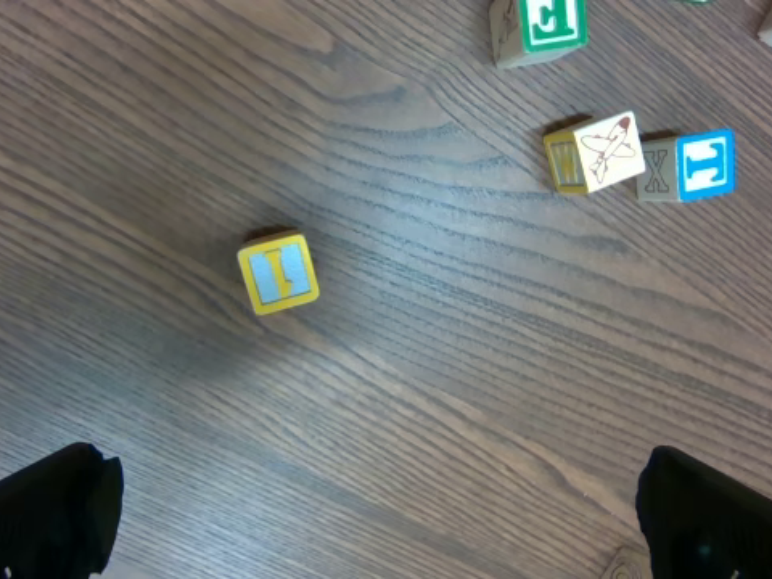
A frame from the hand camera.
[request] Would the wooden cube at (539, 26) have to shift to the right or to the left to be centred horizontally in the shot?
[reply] left
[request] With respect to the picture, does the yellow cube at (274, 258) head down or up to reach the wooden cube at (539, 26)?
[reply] up
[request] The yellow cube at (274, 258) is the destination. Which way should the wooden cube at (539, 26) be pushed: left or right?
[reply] left
